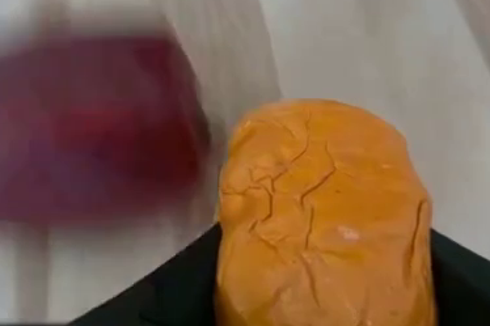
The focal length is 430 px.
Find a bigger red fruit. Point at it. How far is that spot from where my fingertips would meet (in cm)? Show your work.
Where the fingertips would meet: pixel (321, 242), depth ~ 10.9 cm
Bigger red fruit: pixel (63, 144), depth ~ 10.8 cm
Ahead = object depth - fingertip depth = 10.8 - 10.9 = -0.1 cm
Right of the fingertips ~ -6.6 cm
Down from the fingertips ~ -2.5 cm
Distance = sqrt(ahead**2 + right**2 + down**2) = sqrt((-0.1)**2 + (-6.6)**2 + (-2.5)**2) = 7.1 cm
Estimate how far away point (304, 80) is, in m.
0.18
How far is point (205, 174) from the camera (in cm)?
15.8
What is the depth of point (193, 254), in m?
0.09
